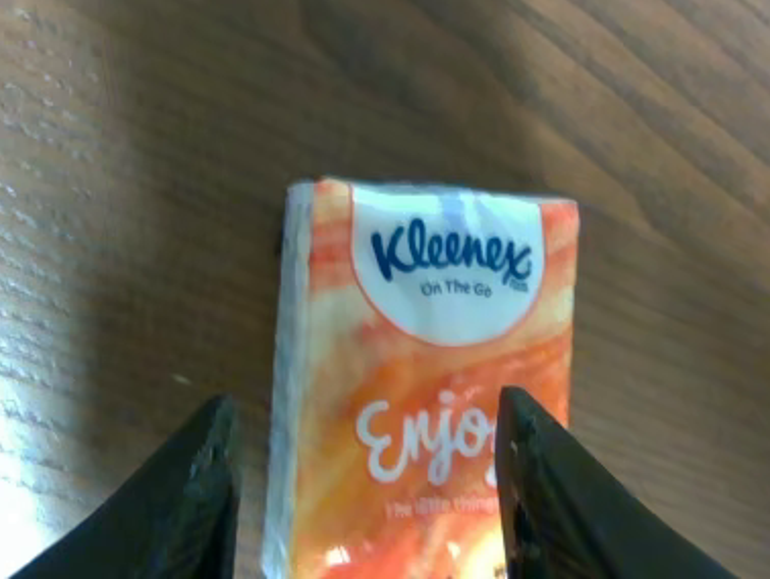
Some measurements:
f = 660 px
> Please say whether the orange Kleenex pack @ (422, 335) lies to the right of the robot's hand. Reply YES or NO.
YES.
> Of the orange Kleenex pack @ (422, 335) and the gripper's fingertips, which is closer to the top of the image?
The orange Kleenex pack @ (422, 335).
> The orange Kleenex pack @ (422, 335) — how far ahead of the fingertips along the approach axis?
1.6 cm.
